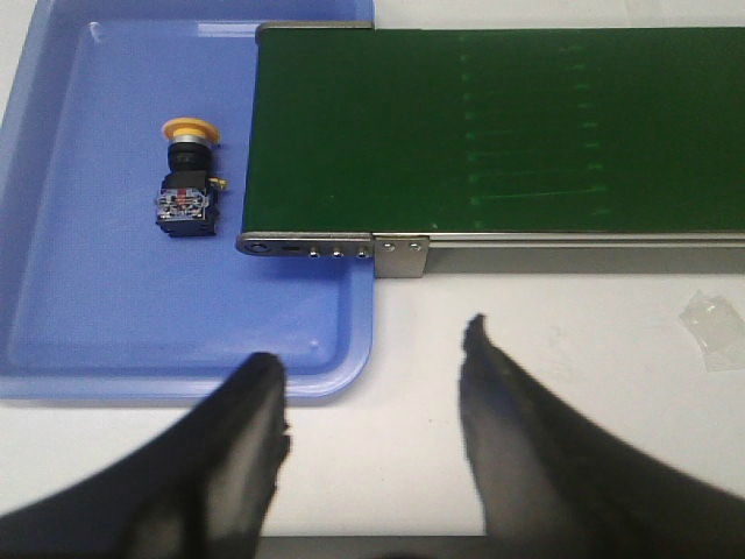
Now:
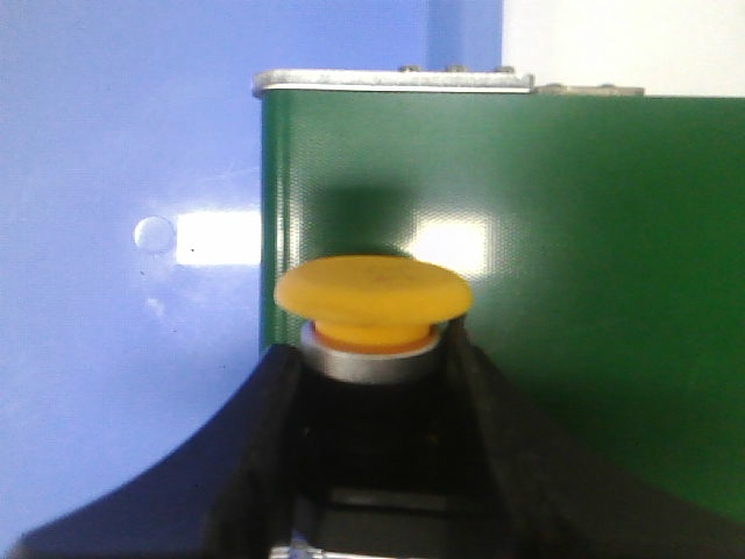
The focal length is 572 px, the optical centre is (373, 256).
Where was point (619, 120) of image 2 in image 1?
[411, 33]
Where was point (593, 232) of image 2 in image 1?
[402, 72]
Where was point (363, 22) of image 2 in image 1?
hidden
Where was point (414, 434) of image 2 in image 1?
on the gripper
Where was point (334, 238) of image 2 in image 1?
[289, 75]
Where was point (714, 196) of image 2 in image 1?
[452, 58]
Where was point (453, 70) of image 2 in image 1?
[342, 20]
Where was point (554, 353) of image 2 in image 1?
[388, 118]
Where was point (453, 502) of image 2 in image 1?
on the gripper
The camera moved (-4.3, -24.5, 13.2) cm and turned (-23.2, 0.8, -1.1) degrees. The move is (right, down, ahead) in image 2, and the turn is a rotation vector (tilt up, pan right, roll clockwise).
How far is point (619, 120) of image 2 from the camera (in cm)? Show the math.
Match in image 1: (411, 33)
Lens distortion: small
Without the rotation = (411, 33) rotated by (23.2, -0.8, 1.1) degrees = (422, -304)
Shift in y = -304 - 120 = -424 px
Pixels from centre = -304 - 256 = -560 px
Depth = (focal length * move down - pixels from centre * move ahead) / shift = (572 * (-24.5) - (-560) * 13.2) / (-424) = (-14014 - (-7392)) / (-424) = -6622 / (-424) = 15.6 cm
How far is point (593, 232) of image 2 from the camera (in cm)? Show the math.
Match in image 1: (402, 72)
Lens distortion: small
Without the rotation = (402, 72) rotated by (23.2, -0.8, 1.1) degrees = (407, -241)
Shift in y = -241 - 232 = -473 px
Pixels from centre = -241 - 256 = -497 px
Depth = (focal length * move down - pixels from centre * move ahead) / shift = (572 * (-24.5) - (-497) * 13.2) / (-473) = (-14014 - (-6560.4)) / (-473) = -7453.6 / (-473) = 15.8 cm
